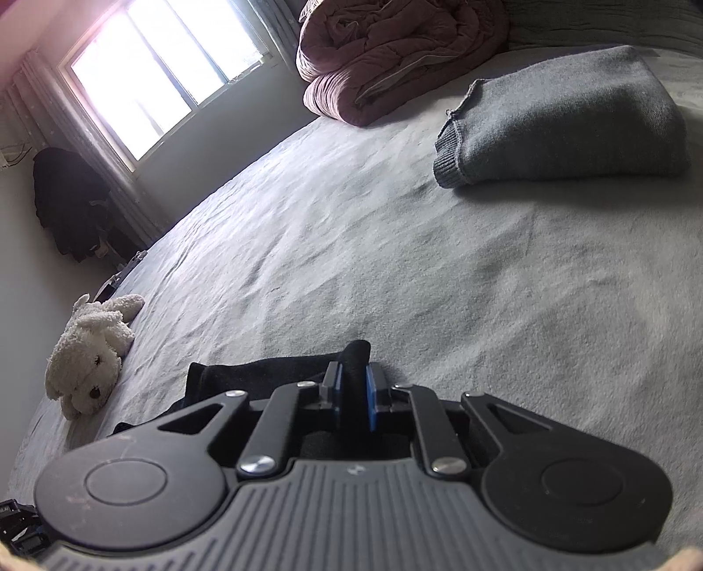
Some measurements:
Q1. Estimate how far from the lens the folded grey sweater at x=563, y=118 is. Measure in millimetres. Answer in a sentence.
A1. The range from the camera to the folded grey sweater at x=563, y=118 is 152 mm.

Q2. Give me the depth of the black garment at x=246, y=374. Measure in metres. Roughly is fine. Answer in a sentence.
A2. Looking through the camera, the black garment at x=246, y=374 is about 0.20 m away.

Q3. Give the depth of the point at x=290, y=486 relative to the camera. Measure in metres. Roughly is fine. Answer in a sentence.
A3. The depth of the point at x=290, y=486 is 0.05 m.

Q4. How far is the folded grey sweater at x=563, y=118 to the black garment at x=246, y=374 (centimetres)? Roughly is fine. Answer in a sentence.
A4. From the folded grey sweater at x=563, y=118 to the black garment at x=246, y=374 it is 26 cm.

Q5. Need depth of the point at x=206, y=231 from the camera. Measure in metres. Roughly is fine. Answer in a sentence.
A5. The point at x=206, y=231 sits 0.69 m from the camera.

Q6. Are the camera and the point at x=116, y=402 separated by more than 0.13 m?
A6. yes

